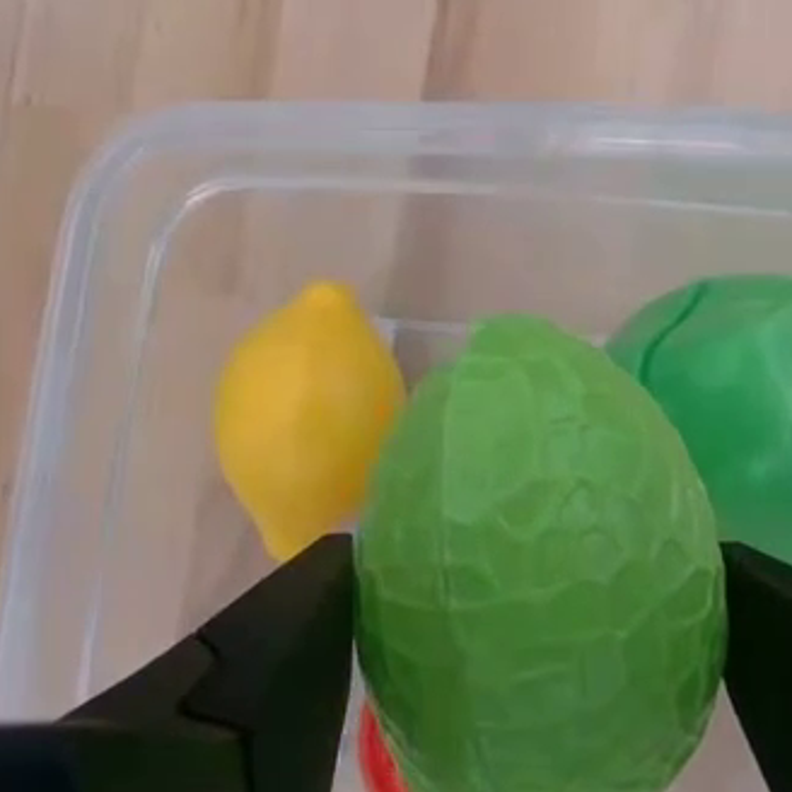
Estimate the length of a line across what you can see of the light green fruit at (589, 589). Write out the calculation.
Physical size: about 4.3 cm
Endpoints: (359, 596), (723, 585)
Apparent size = sqrt((723 - 359)^2 + (596 - 585)^2) = 364 px
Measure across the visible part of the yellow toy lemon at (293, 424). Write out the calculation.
Physical size: about 4.4 cm
Endpoints: (222, 470), (394, 361)
Apparent size = sqrt((394 - 222)^2 + (470 - 361)^2) = 204 px
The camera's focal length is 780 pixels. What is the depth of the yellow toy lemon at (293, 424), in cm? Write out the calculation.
Distance = focal length * physical size / apparent size = 780 * 4.4 / 204 = 16.8 cm
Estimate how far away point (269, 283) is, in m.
0.211
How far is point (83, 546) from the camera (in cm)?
22.3
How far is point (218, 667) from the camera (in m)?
0.067
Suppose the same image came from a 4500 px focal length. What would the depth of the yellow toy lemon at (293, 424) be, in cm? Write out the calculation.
Distance = focal length * physical size / apparent size = 4500 * 4.4 / 204 = 97.1 cm
